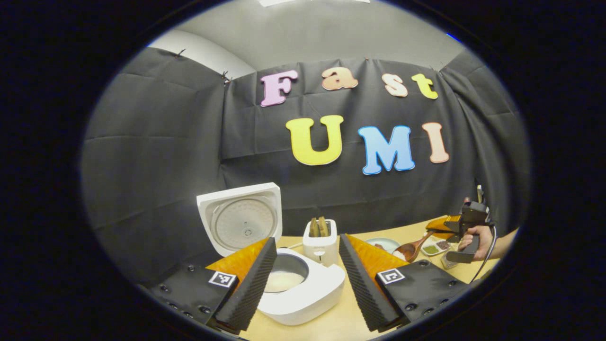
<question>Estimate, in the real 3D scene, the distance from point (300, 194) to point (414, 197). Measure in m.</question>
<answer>approximately 0.734m</answer>
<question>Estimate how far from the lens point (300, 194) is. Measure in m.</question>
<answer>approximately 0.912m</answer>
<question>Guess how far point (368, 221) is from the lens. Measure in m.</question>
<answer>approximately 0.846m</answer>
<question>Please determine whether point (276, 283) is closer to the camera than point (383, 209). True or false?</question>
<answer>true</answer>
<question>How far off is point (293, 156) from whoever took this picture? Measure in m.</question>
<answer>approximately 0.914m</answer>
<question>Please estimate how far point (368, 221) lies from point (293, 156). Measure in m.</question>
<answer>approximately 0.660m</answer>
